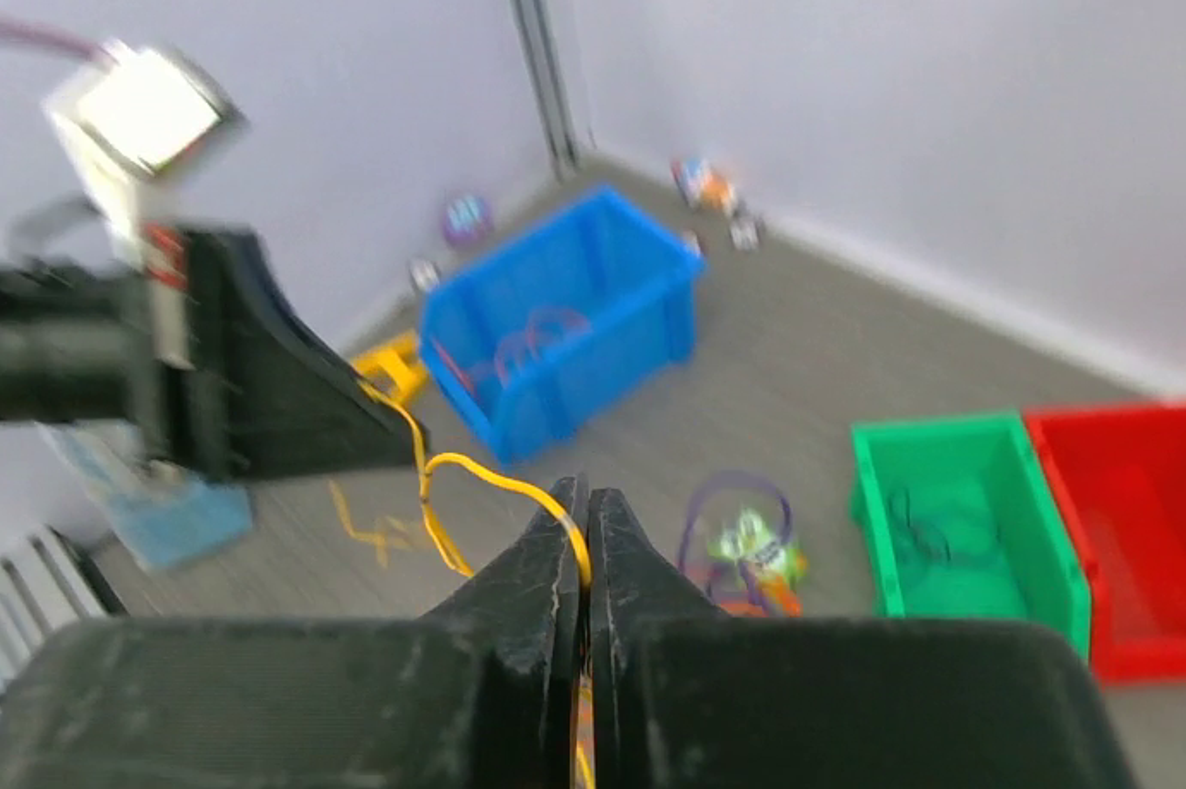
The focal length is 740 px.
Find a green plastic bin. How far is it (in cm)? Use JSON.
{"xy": [953, 510], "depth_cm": 57.9}
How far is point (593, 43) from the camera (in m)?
0.835
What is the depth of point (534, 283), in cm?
72.7
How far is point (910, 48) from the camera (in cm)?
59.2
